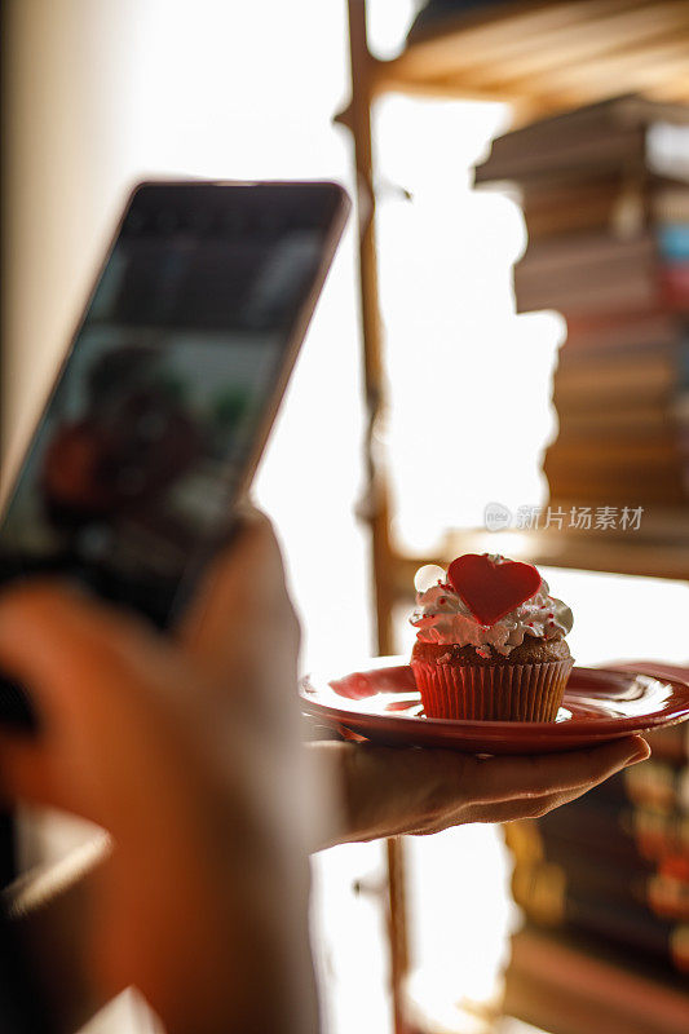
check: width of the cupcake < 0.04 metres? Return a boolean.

False

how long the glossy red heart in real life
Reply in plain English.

The real-world length of the glossy red heart comes to approximately 0.037 metres.

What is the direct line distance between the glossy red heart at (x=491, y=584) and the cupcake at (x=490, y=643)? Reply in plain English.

The glossy red heart at (x=491, y=584) and the cupcake at (x=490, y=643) sit about 0.056 metres from each other.

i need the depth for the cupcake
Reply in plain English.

The z-distance from the camera to the cupcake is 0.738 metres.

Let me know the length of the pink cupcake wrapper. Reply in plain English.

Taking its longest dimension, the pink cupcake wrapper measures about 0.062 metres.

